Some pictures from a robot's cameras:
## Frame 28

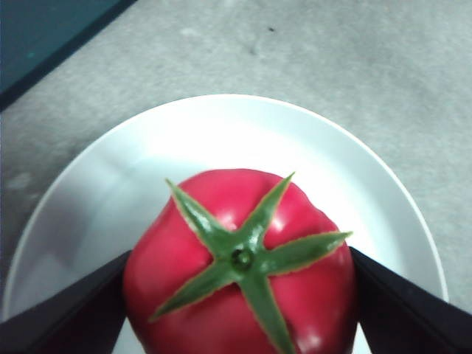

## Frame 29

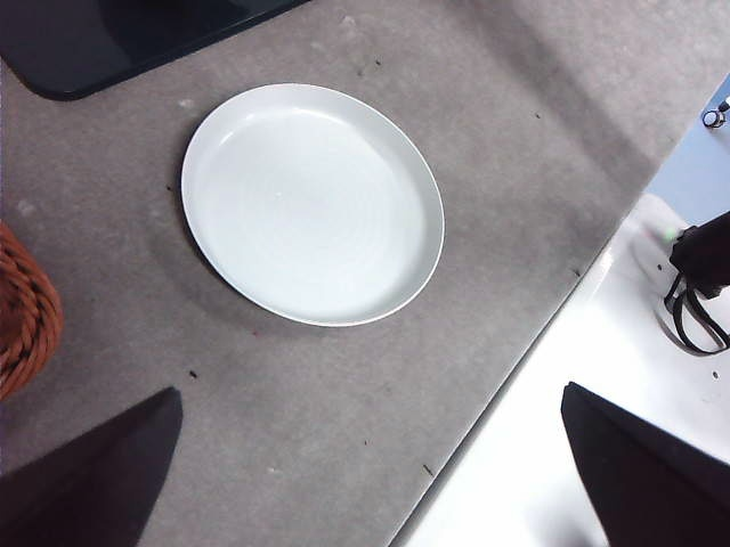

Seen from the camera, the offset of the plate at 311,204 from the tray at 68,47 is 15.6 cm right, 10.0 cm down and 2.8 cm forward.
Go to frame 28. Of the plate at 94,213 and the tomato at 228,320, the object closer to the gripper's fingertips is the tomato.
